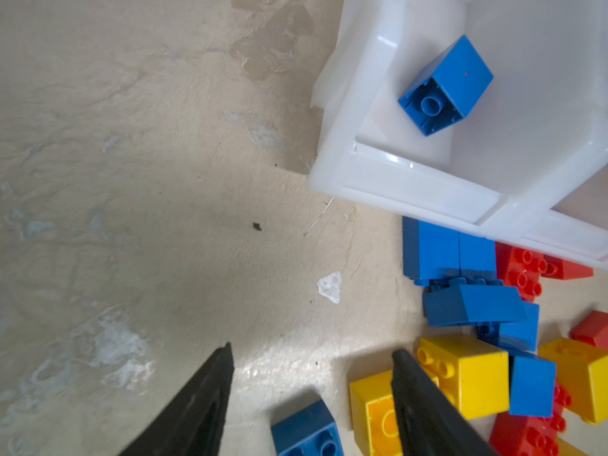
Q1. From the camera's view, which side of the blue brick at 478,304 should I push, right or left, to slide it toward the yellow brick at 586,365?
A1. left

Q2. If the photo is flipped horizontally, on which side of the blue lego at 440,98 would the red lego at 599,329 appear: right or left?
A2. left

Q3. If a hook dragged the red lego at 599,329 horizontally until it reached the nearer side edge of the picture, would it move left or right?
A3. right

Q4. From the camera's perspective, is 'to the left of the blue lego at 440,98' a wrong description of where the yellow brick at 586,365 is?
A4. yes

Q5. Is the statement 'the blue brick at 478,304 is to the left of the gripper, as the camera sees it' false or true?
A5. false

